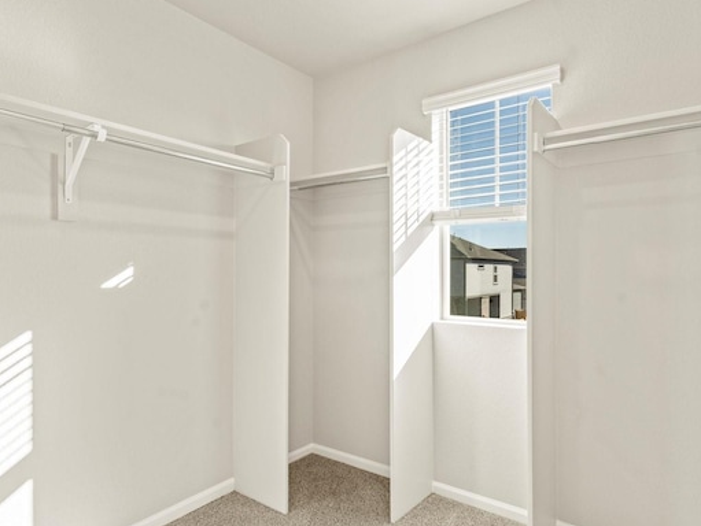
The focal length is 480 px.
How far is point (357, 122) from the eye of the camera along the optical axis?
9.92 ft

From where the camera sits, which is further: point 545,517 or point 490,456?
point 490,456

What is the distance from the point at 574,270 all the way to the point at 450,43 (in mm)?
1373

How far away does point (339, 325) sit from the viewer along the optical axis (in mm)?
3077

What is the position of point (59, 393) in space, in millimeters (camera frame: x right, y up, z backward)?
(-1177, -531, -1902)

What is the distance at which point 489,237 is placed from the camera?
8.40ft

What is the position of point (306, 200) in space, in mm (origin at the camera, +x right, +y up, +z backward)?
(-292, 409, -3168)

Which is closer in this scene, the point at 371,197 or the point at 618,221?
the point at 618,221

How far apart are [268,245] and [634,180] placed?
1692 mm

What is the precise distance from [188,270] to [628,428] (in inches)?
84.8

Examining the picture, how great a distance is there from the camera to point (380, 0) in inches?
92.2

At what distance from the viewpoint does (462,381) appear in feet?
8.37

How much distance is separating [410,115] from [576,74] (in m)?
0.88

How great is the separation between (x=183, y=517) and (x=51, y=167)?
68.3 inches

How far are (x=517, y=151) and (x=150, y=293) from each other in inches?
76.5

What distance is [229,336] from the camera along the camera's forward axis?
8.58ft

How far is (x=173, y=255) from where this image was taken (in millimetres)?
2344

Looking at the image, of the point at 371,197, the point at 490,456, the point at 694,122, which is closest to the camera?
the point at 694,122

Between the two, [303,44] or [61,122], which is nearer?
[61,122]

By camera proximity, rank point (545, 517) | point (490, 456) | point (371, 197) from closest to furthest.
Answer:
1. point (545, 517)
2. point (490, 456)
3. point (371, 197)

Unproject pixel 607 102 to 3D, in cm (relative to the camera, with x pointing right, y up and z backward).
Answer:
(112, 70, -215)

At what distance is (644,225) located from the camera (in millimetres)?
2042

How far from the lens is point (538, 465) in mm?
1947
